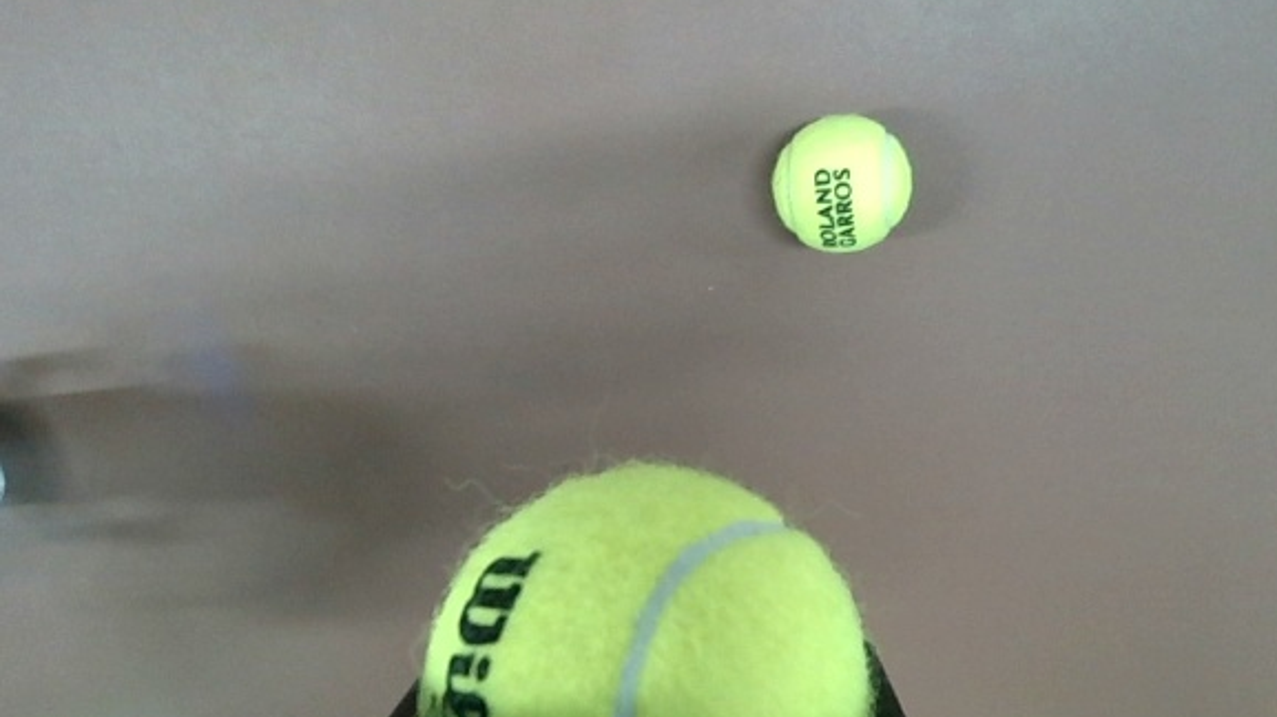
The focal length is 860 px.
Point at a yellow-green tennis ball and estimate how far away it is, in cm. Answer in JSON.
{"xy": [647, 691], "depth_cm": 11.0}
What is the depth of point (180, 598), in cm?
64.0
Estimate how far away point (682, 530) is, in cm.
12.6
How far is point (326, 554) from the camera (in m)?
0.604
